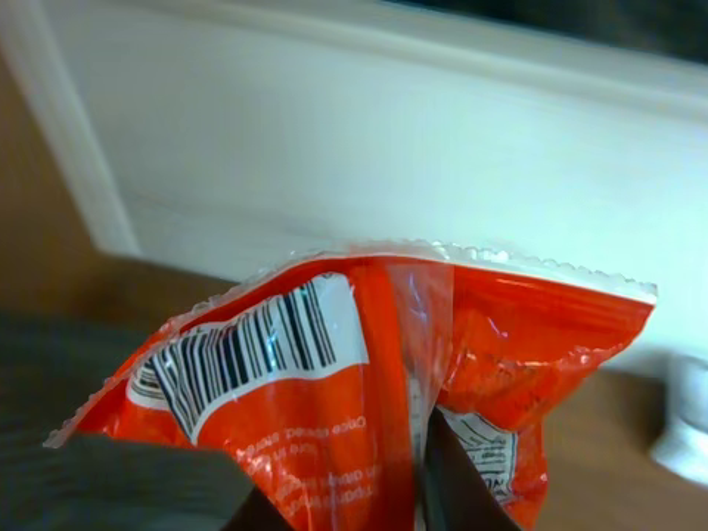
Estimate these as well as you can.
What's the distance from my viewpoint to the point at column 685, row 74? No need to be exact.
About 39cm.
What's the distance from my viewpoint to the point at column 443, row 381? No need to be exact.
About 9cm.
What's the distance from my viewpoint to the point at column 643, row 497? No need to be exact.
About 53cm.
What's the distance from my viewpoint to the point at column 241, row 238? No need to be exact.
About 63cm.
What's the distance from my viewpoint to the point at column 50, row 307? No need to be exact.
About 62cm.
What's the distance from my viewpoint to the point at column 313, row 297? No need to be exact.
About 8cm.
